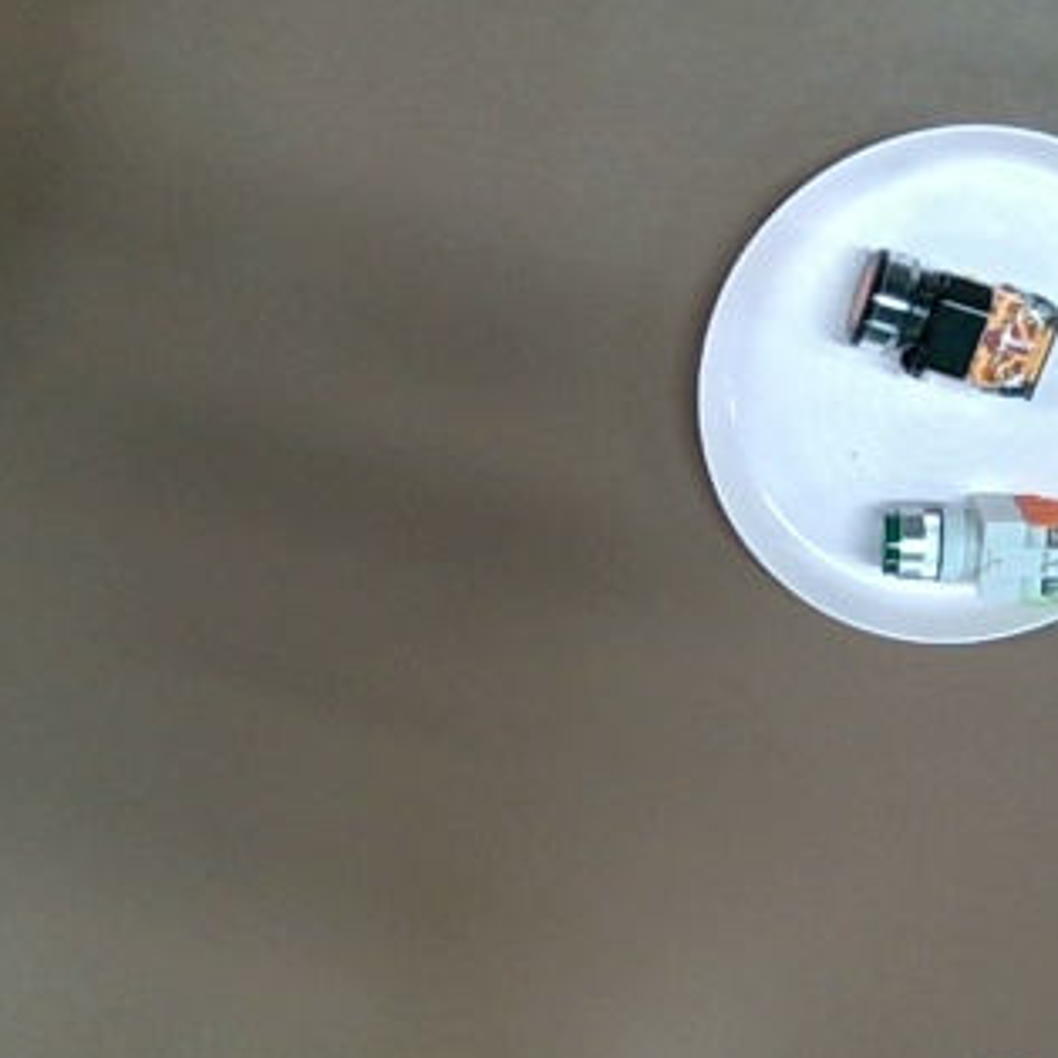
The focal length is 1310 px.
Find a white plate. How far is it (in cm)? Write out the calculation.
Position in the image: (817, 429)
Opposite edges: (960, 126), (960, 641)
Size in pixels = 641 − 126 = 515 px
Physical size ≈ 18.3 cm
Distance from the camera = focal length × physical size ÷ size in pixels = 1310 × 18.3 ÷ 515 = 46.5 cm
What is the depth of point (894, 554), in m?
0.473
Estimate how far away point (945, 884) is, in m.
0.544
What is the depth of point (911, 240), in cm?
45.7
